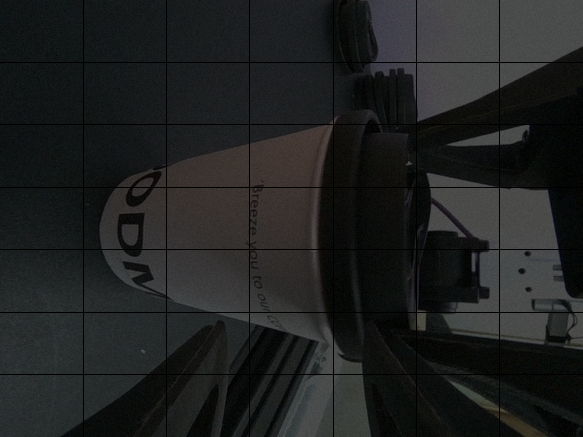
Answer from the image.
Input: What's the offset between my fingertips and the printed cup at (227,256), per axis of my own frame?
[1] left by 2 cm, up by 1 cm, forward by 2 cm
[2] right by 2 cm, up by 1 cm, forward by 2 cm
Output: 1
